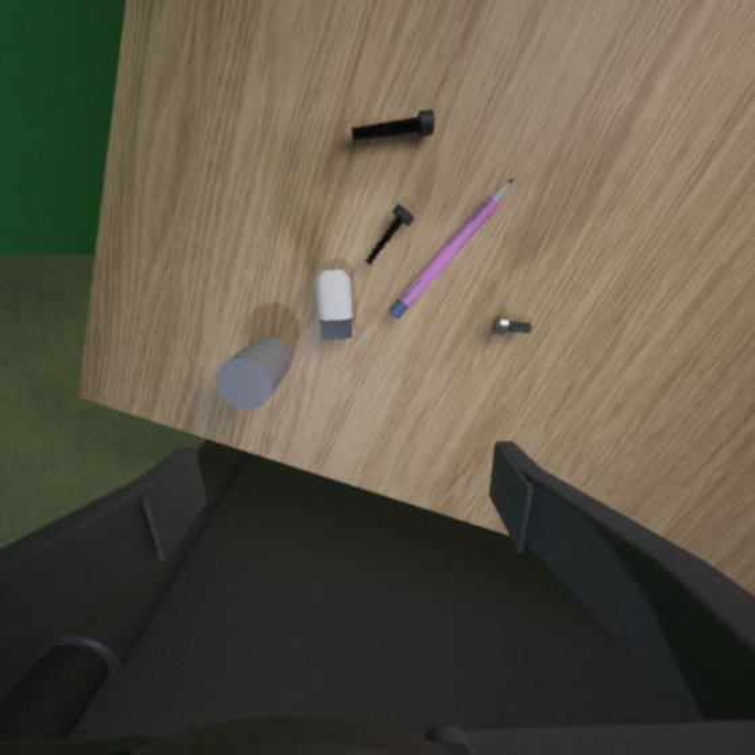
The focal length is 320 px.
Question: Pick whichever of the bolt near [398, 127] and the plug near [335, 304] is closer to the fingertips. Use a full sentence.
Answer: Of the bolt near [398, 127] and the plug near [335, 304], the fingers are closer to the plug.

Question: Estimate the left/right move needed to align the gripper with the cylinder near [254, 372]. Use a full sentence.
Answer: Measured sideways from the fingers, the position of the cylinder near [254, 372] is 2.4 inches to the left.

Question: Ignoring left-right and up-down, how far ahead of the fingers along the gripper's pointing direction is the pen near [449, 251]? Use a full sentence.
Answer: The remaining forward travel before the fingers are even with the pen near [449, 251] is 5.2 inches.

Question: Is the bolt near [391, 231] sitting left or right of the fingertips? Use a full sentence.
Answer: The bolt near [391, 231] lies to the gripper's right.

Question: Determine the lateral and vertical displacement of the end effector required to align it with the point at [572, 192] in the gripper's frame. Use a full sentence.
Answer: The gripper is lined up with the point at [572, 192] once it moves 5.5 inches to the right and 4.5 inches up.

Question: What's the planar correction from the current tool axis to the pen near [449, 251]? Use a full sentence.
Answer: Getting the TCP in line with the pen near [449, 251] takes 2.4 inches to the right and 3.1 inches up.

Question: In the gripper frame, what is the left/right and up/down move toward the bolt near [511, 325]? Use a full sentence.
Answer: Aiming the tool tip at the bolt near [511, 325] without moving forward requires 4.3 inches to the right and 1.1 inches up.

Question: What direction, left or right, puts the gripper in line with the point at [623, 72]? Use a full sentence.
Answer: Relative to the gripper, the point at [623, 72] is on the right.

